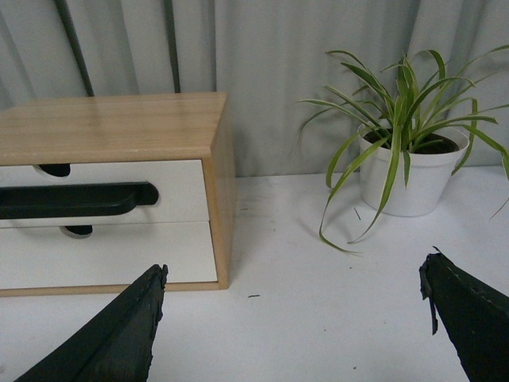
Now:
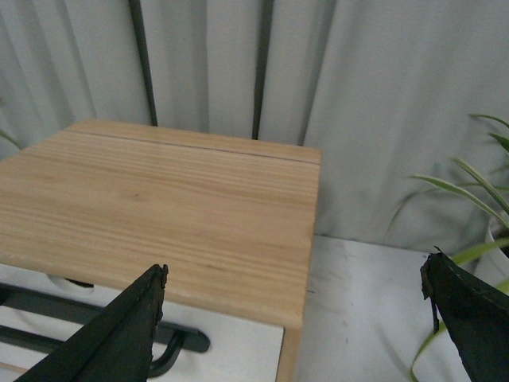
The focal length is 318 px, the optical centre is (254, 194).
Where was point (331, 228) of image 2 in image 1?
[256, 168]
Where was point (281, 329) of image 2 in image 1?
[199, 160]
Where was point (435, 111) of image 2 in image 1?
[303, 52]
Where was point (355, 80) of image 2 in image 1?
[242, 37]
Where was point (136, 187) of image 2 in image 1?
[87, 122]
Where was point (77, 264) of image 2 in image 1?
[55, 151]
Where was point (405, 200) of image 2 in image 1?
[302, 128]
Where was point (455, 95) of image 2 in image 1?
[312, 38]
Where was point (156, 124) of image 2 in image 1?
[94, 95]
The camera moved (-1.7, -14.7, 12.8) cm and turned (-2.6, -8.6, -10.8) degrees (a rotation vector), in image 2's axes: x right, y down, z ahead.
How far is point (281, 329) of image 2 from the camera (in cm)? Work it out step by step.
Match in image 1: (199, 160)
Lens distortion: small
With the camera's turn undone = (199, 160) rotated by (2.6, 8.6, 10.8) degrees = (255, 141)
Disparity in y = 141 - 329 = -188 px
Pixels from centre = 141 - 194 = -53 px
Depth = (focal length × move down - pixels from centre × move ahead) / disparity = (318 × (-14.7) - (-53) × 12.8) / (-188) = (-4674.6 - (-678.4)) / (-188) = -3996.2 / (-188) = 21.3 cm
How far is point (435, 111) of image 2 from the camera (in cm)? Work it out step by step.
Match in image 1: (303, 52)
Lens distortion: small
With the camera's turn undone = (303, 52) rotated by (2.6, 8.6, 10.8) degrees = (384, 45)
Disparity in y = 45 - 111 = -66 px
Pixels from centre = 45 - 194 = -149 px
Depth = (focal length × move down - pixels from centre × move ahead) / disparity = (318 × (-14.7) - (-149) × 12.8) / (-66) = (-4674.6 - (-1907.2)) / (-66) = -2767.4 / (-66) = 41.9 cm
